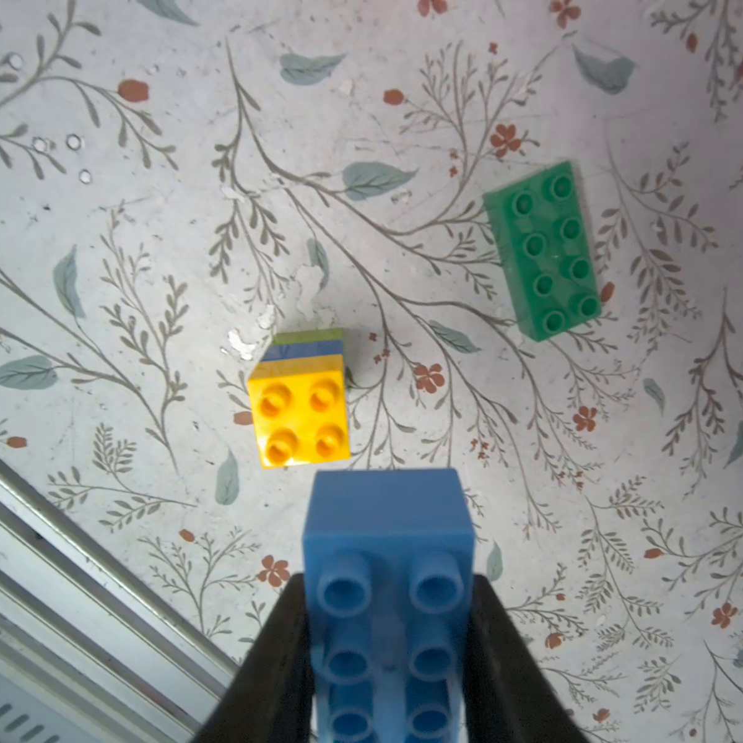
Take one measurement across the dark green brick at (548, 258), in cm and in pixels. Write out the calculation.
Actual size: about 6.3 cm
Edge pixels: (526, 178), (568, 328)
Size in the image = sqrt((568 - 526)^2 + (328 - 178)^2) = 156 px
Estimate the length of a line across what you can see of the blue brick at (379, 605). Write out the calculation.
Actual size: about 2.9 cm
Edge pixels: (307, 605), (469, 605)
Size in the image = 469 - 307 = 162 px
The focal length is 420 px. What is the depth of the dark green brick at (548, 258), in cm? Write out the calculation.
Distance from the camera = focal length * actual size / size in the image = 420 * 6.3 / 156 = 17.0 cm
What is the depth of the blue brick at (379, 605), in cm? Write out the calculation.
Distance from the camera = focal length * actual size / size in the image = 420 * 2.9 / 162 = 7.5 cm
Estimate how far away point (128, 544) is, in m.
0.217
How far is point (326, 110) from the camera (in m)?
0.170
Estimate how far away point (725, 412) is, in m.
0.230
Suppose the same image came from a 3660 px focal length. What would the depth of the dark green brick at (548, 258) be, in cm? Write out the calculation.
Distance from the camera = focal length * actual size / size in the image = 3660 * 6.3 / 156 = 147.8 cm
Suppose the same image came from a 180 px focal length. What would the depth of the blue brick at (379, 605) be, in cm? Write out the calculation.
Distance from the camera = focal length * actual size / size in the image = 180 * 2.9 / 162 = 3.2 cm
